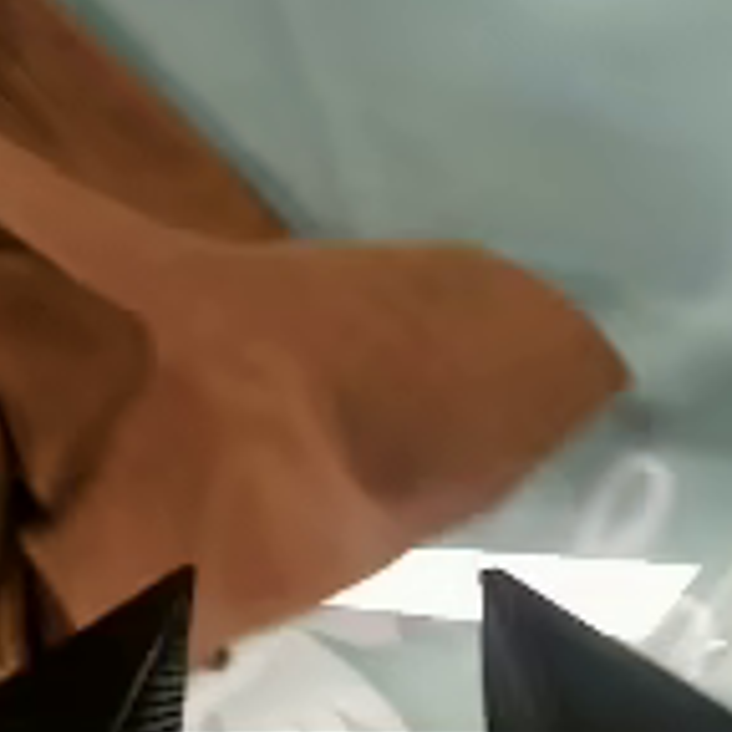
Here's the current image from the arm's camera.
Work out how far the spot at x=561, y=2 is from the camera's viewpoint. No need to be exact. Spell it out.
one hundred forty-seven millimetres
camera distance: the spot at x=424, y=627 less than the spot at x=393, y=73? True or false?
false
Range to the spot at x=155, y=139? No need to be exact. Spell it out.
two hundred two millimetres
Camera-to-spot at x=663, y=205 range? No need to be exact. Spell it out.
one hundred fifty-two millimetres
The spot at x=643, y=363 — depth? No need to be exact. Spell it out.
one hundred sixty-five millimetres
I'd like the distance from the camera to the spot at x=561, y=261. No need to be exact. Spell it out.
one hundred sixty-five millimetres
